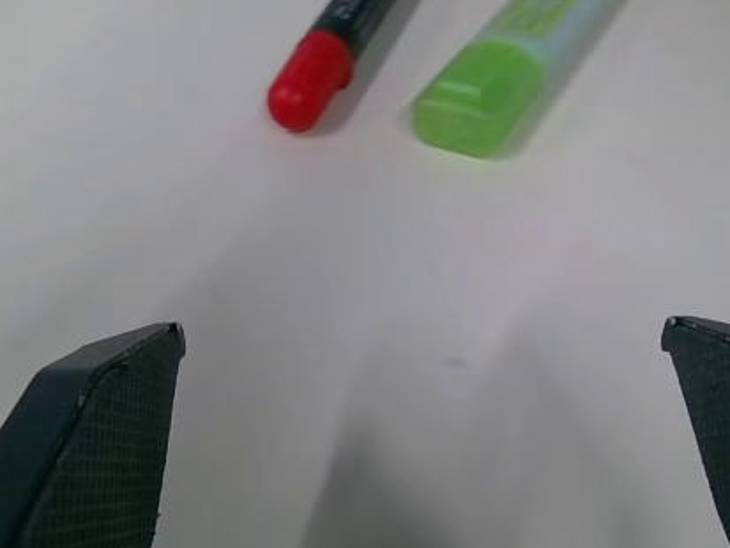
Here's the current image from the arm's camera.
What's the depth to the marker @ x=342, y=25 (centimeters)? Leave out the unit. 22.3
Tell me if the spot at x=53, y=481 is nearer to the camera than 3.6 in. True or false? True.
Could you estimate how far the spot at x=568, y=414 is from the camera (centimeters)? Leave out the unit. 13.8
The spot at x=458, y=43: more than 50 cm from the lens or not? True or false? False.
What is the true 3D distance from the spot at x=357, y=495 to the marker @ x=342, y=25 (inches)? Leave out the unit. 6.0
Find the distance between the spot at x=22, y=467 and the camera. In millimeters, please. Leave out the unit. 61
